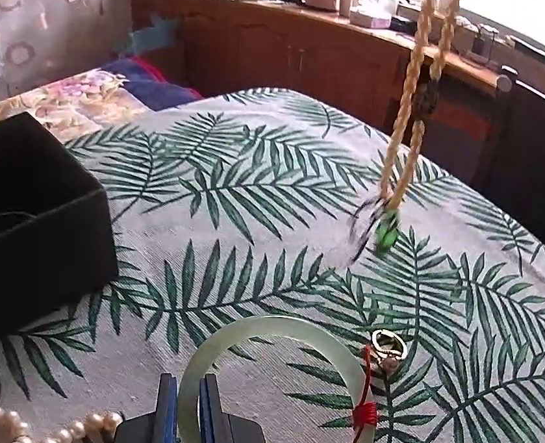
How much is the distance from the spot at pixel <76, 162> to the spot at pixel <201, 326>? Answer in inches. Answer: 4.0 in
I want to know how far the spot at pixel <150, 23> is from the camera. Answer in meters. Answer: 1.877 m
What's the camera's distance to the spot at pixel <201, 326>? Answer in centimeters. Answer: 18.3 cm
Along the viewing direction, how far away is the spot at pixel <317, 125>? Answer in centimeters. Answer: 38.3 cm
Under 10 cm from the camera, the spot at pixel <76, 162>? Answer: No
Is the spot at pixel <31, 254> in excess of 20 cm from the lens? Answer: No
